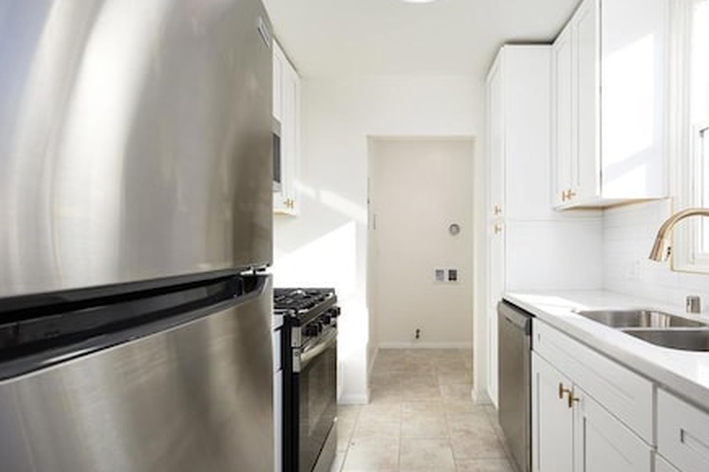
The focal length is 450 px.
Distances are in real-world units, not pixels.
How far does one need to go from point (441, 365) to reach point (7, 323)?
4.24 m

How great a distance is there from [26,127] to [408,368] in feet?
13.7

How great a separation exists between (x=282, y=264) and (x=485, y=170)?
1.71 metres

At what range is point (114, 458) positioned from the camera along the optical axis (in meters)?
0.42

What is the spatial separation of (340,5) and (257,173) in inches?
78.9

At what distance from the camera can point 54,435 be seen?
36 centimetres

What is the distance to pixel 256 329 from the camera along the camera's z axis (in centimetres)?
76

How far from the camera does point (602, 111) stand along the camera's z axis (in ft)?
6.61

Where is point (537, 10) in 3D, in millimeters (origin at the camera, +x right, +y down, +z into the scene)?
(1017, -1241, 2346)

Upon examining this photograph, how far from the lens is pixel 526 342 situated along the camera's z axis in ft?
6.61

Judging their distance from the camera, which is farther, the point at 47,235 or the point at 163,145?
the point at 163,145

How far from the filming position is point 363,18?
257 cm

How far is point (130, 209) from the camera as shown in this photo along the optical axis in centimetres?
45

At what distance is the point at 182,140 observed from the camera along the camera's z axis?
1.76ft

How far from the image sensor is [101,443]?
405mm

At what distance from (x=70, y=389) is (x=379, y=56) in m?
3.02

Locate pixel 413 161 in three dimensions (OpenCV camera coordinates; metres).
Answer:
(0.70, -0.84, 5.01)

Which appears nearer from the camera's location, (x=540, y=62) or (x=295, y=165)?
(x=540, y=62)

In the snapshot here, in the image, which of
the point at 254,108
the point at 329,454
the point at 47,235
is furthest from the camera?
the point at 329,454

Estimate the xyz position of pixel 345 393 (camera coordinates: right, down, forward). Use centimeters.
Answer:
(-4, 118, 339)

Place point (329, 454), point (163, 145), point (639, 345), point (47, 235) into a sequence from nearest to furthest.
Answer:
1. point (47, 235)
2. point (163, 145)
3. point (639, 345)
4. point (329, 454)

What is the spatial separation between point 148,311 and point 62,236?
194 mm

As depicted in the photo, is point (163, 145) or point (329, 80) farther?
point (329, 80)
